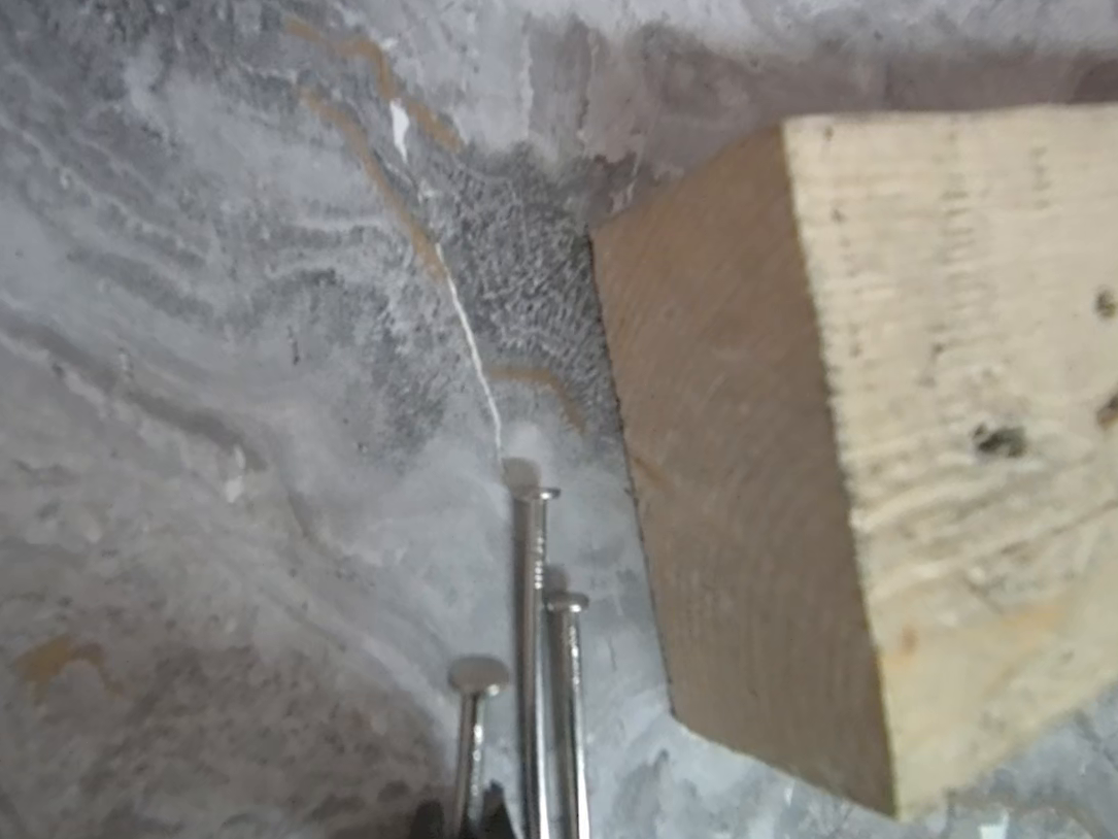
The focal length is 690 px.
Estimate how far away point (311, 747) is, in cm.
9.2
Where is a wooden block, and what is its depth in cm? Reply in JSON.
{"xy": [1023, 368], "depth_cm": 9.3}
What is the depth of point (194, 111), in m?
0.089
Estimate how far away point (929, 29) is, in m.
0.153
